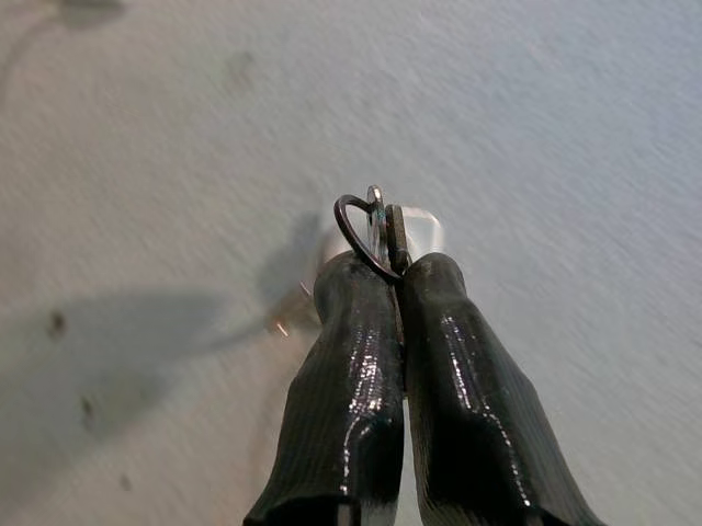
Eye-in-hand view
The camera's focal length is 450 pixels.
Relative to the camera, is pixel (677, 82) nearer than pixel (178, 72)? Answer yes or no.
Yes.
Relative to the camera, is pixel (148, 277) nearer than pixel (157, 111)? Answer yes or no.
Yes.
Is pixel (205, 193) more distant from the camera than 4 inches? Answer yes or no.
Yes.
What is the direct line distance between pixel (178, 72) and pixel (205, 193) in inches?
Roughly 2.7 inches.
How much is the distance from pixel (490, 197) to pixel (37, 423) in inches?
Roughly 6.9 inches.
